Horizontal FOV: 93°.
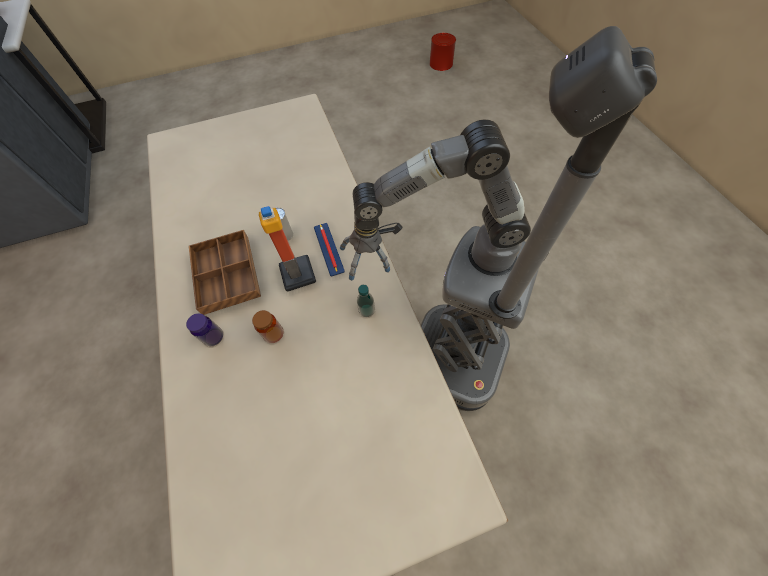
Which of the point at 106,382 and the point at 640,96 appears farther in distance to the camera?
the point at 106,382

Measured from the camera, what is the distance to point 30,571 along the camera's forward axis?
1.639 m

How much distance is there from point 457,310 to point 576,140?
7.903 ft

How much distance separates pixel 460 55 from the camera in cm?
352.8

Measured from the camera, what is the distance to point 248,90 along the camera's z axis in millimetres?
3361

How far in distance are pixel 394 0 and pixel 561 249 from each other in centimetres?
315.2

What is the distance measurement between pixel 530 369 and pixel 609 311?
25.00 inches

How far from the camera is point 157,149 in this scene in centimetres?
179.5

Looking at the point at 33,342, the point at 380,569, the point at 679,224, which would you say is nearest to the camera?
the point at 380,569

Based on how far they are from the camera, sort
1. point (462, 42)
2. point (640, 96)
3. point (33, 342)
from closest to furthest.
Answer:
1. point (640, 96)
2. point (33, 342)
3. point (462, 42)

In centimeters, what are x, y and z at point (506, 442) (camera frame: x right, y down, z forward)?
(61.8, 77.9, 183.6)

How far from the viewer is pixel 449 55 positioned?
330.7cm

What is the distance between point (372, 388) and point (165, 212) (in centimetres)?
119.9

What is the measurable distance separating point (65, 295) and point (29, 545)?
138.1 centimetres

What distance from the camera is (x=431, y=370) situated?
121.2 cm

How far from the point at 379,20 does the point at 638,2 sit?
232.7cm

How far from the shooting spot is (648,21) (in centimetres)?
267.7

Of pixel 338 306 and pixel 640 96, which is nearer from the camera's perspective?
pixel 640 96

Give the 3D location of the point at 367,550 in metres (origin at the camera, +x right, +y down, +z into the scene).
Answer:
(-0.044, 0.705, 0.979)

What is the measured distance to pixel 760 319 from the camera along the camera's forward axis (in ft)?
6.929

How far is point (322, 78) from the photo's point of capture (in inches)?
134.48

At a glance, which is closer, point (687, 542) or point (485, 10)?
point (687, 542)

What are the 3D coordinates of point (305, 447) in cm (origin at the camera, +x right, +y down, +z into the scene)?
(-23.9, 48.6, 110.9)
